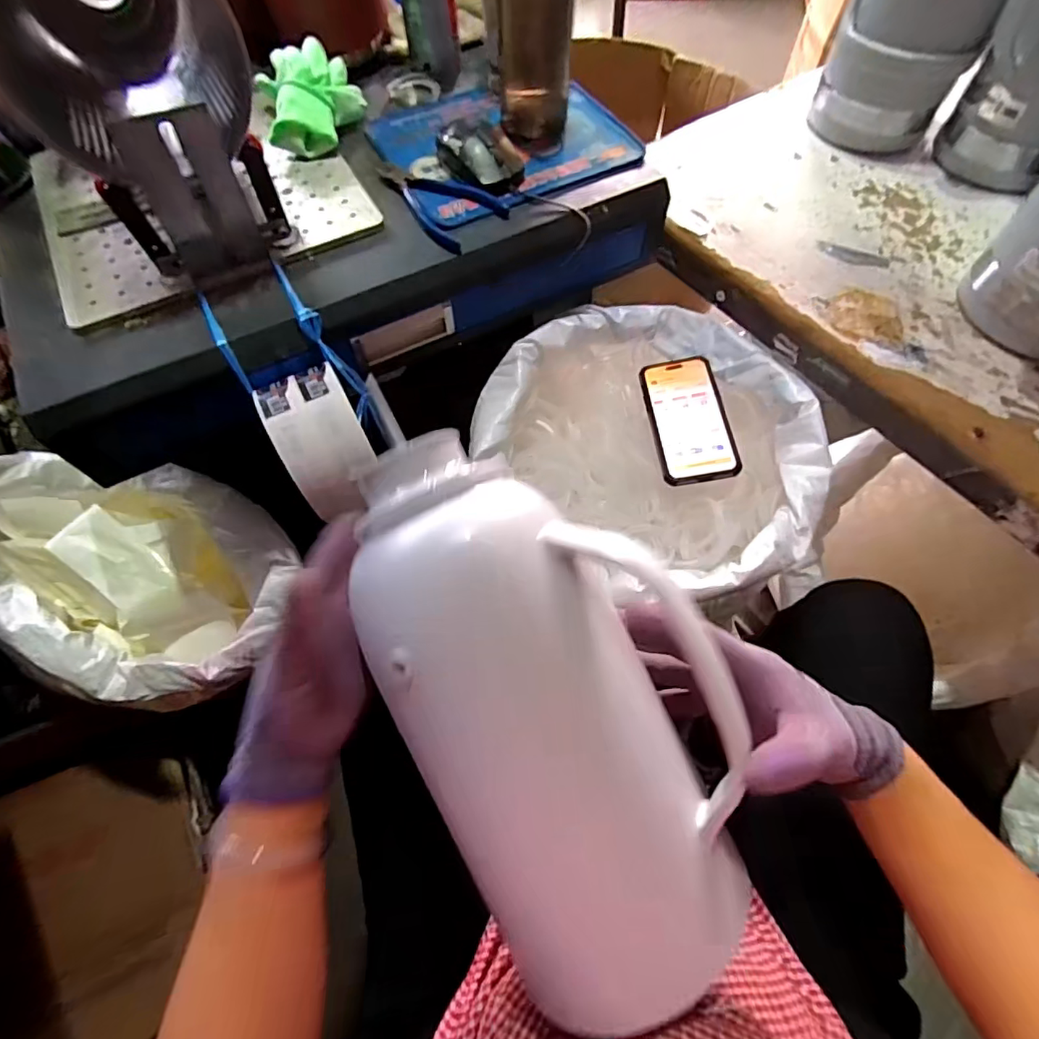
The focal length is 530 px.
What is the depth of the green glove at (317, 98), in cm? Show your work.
Edge pixels: (288, 45), (330, 154)
Physical size across the line of sight ≈ 12.6 cm
Apparent size = √((330 - 288)² + (154 - 45)²) = 117 px
Distance from the camera = focal length × physical size / apparent size = 530 × 12.6 / 117 = 57.1 cm
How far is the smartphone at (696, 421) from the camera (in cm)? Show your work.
Edge pixels: (672, 360), (703, 482)
Physical size across the line of sight ≈ 14.4 cm
Apparent size = √((703 - 672)² + (482 - 360)²) = 126 px
Distance from the camera = focal length × physical size / apparent size = 530 × 14.4 / 126 = 60.6 cm
